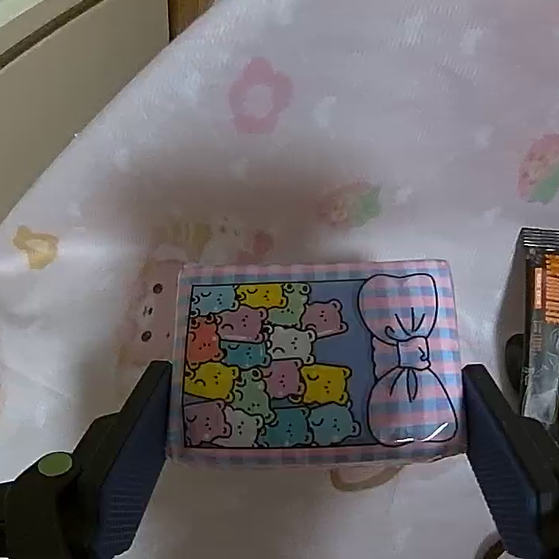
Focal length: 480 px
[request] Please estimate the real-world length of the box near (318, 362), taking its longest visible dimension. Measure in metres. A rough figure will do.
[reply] ~0.07 m.
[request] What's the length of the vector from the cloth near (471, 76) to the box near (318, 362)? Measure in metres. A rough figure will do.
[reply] ~0.11 m.
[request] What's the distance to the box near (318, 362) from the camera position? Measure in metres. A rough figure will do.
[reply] ~0.11 m.
